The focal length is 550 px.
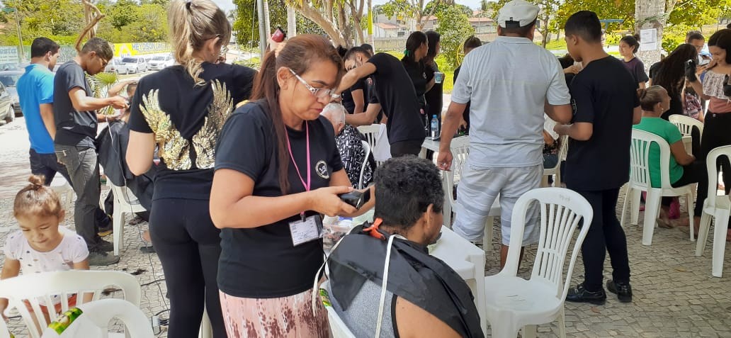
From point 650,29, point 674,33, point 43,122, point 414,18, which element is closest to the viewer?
point 43,122

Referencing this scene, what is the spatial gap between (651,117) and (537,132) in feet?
6.01

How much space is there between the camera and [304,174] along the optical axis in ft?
5.35

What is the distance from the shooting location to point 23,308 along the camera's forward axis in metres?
2.09

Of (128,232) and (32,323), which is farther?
(128,232)

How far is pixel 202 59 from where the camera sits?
213cm

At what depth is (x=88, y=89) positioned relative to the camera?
4.27 metres

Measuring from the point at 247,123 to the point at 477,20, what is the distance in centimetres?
6605

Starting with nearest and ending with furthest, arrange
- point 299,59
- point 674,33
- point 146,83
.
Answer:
1. point 299,59
2. point 146,83
3. point 674,33

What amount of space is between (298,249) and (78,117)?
10.9 feet

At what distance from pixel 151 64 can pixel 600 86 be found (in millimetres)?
23301

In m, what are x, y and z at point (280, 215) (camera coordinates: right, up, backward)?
(-0.23, -0.13, -1.49)

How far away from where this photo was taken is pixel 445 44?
2609 centimetres

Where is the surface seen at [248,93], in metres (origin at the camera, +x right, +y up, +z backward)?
(-0.47, 0.30, -2.20)

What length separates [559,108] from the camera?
3.23m

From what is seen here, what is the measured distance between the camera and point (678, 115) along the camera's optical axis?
556 cm

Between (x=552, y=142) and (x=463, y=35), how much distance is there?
876 inches

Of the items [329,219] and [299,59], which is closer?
[299,59]

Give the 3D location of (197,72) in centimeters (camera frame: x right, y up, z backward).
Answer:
(-63, 36, -205)

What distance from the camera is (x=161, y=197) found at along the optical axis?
2.07m

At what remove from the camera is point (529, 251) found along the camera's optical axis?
14.6 feet

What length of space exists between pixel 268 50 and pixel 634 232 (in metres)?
4.11

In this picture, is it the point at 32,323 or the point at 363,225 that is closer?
the point at 363,225
